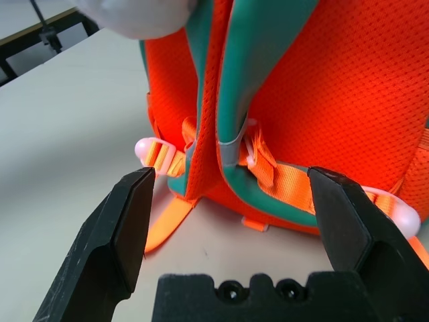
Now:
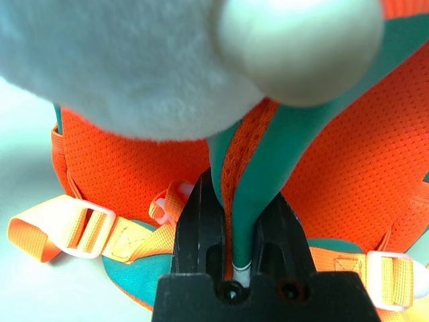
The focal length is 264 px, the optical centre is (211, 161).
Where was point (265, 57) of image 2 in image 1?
out of view
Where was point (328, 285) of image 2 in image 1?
on the gripper
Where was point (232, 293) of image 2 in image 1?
on the gripper
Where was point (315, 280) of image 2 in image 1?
on the gripper
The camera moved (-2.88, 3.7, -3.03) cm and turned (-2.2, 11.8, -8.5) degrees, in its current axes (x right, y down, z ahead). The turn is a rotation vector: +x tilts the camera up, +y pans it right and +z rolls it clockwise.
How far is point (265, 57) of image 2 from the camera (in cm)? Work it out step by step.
Match in image 1: out of view, so can't triangulate
Estimated depth ≈ 5.0 cm
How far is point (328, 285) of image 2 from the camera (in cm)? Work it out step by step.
Match in image 1: it moves with the camera, so can't triangulate
Estimated depth ≈ 6.2 cm
